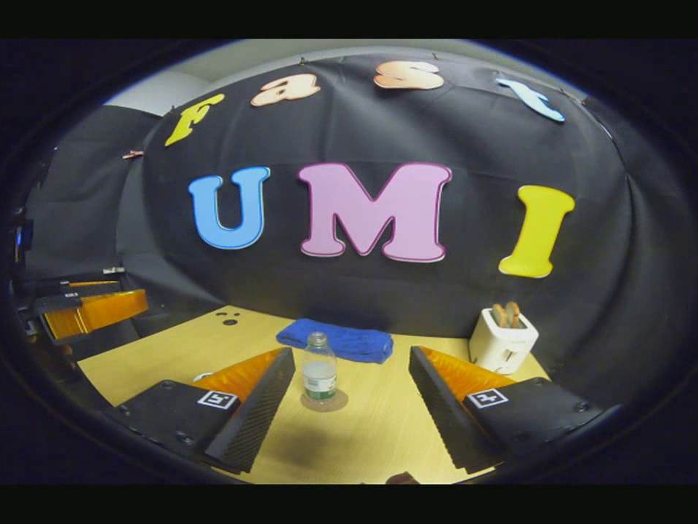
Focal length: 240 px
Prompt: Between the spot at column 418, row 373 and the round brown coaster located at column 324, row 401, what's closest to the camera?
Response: the spot at column 418, row 373

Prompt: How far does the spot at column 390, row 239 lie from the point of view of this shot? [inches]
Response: 20.9 inches

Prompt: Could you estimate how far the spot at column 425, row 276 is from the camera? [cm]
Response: 53.8 centimetres

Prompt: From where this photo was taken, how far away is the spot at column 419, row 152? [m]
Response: 0.452 metres

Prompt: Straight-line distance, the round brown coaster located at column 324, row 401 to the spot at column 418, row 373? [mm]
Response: 308 millimetres

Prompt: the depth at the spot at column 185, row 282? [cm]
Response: 71.1 centimetres

